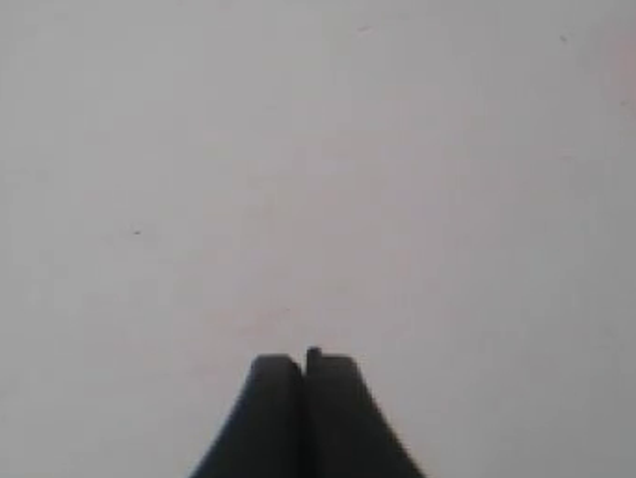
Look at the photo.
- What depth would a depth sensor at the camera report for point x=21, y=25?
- 475mm
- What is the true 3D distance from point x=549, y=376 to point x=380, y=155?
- 127mm
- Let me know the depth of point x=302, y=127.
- 406mm
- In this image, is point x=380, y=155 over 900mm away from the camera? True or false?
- false
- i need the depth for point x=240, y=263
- 345mm
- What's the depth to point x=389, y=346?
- 313mm
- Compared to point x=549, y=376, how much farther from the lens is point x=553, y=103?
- 110mm
